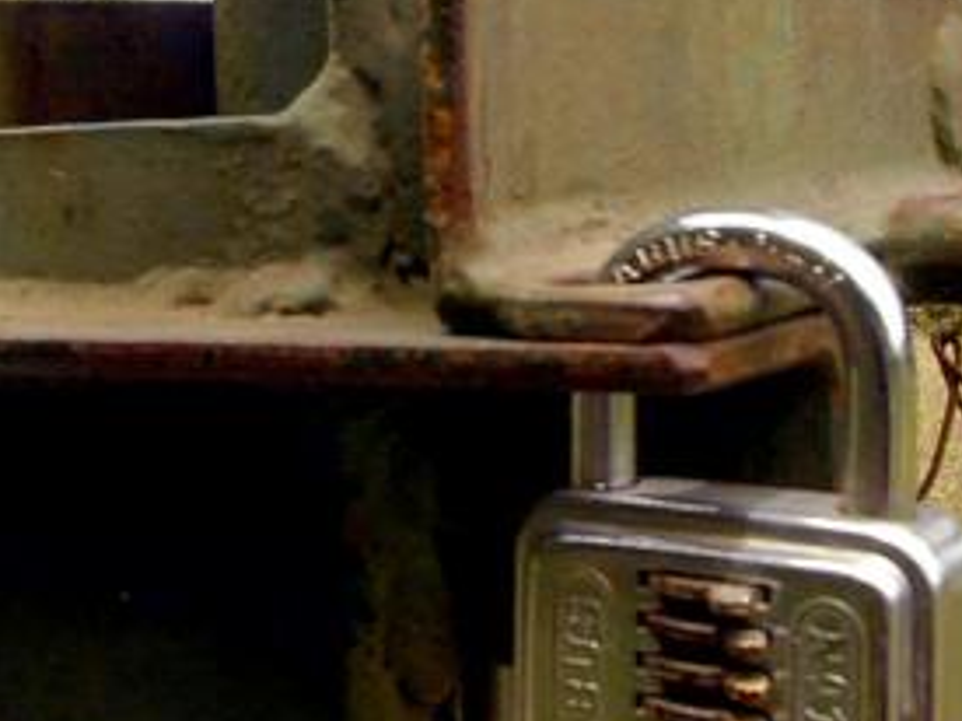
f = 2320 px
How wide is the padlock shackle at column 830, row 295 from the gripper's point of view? 0.041 m
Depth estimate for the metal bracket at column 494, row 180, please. 0.289 m
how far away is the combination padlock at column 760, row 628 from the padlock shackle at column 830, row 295 0.042 m
